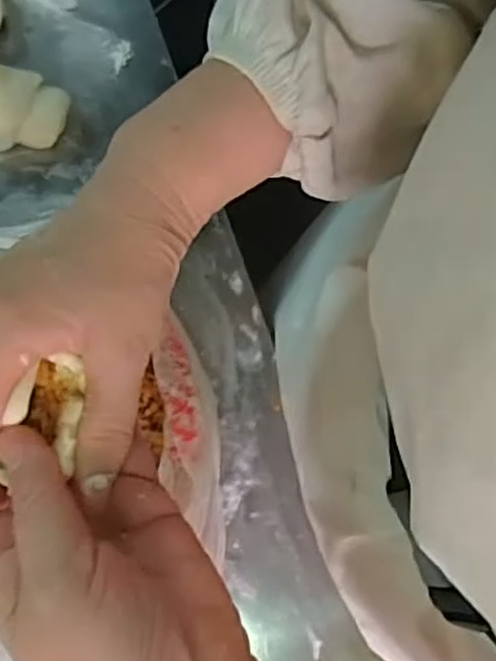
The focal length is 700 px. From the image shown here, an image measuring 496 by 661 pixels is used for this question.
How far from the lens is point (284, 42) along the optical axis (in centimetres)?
25.8

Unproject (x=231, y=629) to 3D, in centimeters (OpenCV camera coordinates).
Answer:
(-0.6, 10.2, 24.6)

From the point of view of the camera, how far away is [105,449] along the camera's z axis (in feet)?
0.820

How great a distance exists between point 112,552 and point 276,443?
21.8 cm

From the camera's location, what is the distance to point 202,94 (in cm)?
26.7

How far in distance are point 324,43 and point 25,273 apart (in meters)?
0.135

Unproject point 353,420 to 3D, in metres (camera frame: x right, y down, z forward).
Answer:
(0.047, 0.041, 0.335)

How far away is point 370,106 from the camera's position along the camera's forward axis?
0.283m

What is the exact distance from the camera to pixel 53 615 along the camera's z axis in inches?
8.44

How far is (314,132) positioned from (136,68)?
279 millimetres

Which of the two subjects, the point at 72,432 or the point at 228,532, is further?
the point at 228,532

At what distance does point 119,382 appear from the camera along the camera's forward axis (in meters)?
0.251

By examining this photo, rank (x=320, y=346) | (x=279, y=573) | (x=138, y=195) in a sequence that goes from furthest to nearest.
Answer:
1. (x=279, y=573)
2. (x=320, y=346)
3. (x=138, y=195)

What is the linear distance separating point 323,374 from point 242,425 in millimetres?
104

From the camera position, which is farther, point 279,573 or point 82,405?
point 279,573

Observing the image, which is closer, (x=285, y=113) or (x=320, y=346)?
(x=285, y=113)

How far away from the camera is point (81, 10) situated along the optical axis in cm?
49.7

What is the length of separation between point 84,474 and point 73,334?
0.050 meters

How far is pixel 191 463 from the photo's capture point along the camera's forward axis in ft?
1.194

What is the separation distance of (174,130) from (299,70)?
5.0cm

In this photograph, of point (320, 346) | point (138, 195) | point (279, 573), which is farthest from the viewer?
point (279, 573)

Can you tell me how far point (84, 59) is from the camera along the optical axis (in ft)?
1.604

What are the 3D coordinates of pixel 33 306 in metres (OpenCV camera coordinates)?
(-0.075, -0.008, 0.238)
